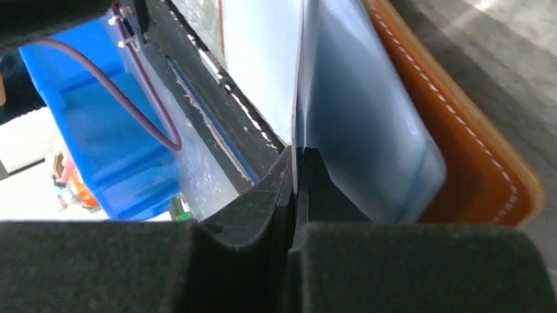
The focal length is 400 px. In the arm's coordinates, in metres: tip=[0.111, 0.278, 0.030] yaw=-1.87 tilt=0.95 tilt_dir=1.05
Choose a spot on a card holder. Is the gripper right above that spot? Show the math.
Card holder: pixel (384, 115)
Where the gripper would land: (342, 134)
Offset right in the picture ≈ 0.031 m
Offset up in the picture ≈ 0.037 m
Picture right, in the arm's axes = (cos(yaw), sin(yaw)) = (cos(-1.87), sin(-1.87)) = (-0.295, -0.956)
Picture up, in the arm's axes = (-sin(yaw), cos(yaw)) = (0.956, -0.295)
Move = offset right · picture right + offset up · picture up = 0.031 · (-0.295, -0.956) + 0.037 · (0.956, -0.295) = (0.026, -0.041) m
New position = tip + move = (0.111, 0.278) + (0.026, -0.041) = (0.137, 0.237) m
Distance to move = √(0.026² + (-0.041)²) = 0.049 m
Lined up (within 0.02 m)? 0.049 ≥ 0.02, so no
